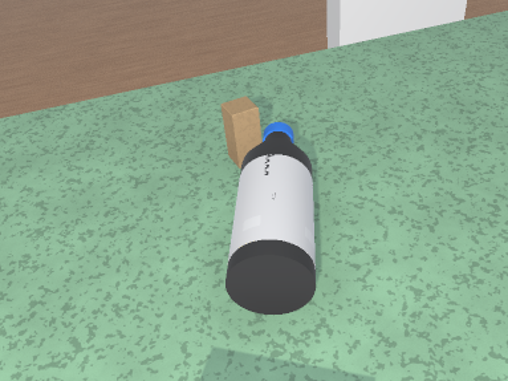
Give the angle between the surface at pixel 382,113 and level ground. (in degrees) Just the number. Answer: 0
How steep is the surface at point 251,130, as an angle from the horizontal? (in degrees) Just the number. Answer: 90
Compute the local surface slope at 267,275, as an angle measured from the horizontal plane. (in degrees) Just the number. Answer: 90
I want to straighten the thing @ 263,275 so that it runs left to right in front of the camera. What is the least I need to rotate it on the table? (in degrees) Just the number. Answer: 86
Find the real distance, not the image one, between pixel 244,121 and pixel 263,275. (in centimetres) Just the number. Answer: 19
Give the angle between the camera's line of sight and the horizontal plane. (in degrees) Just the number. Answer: 38
